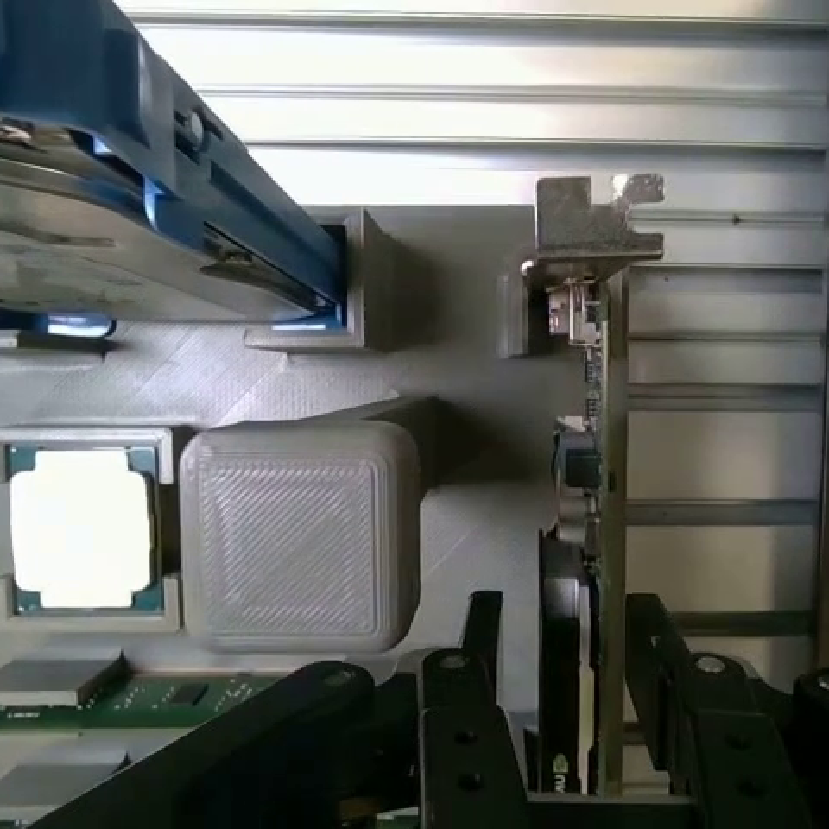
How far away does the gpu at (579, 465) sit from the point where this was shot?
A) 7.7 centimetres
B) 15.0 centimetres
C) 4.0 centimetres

B)

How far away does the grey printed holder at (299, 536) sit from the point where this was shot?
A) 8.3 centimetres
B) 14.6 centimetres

A)

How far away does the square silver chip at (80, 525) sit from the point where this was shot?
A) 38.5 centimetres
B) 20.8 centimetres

B)

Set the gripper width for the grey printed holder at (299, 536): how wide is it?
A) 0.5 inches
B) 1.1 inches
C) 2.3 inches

B)

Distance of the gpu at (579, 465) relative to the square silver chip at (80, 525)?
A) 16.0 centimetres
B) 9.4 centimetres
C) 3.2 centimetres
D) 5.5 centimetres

A)

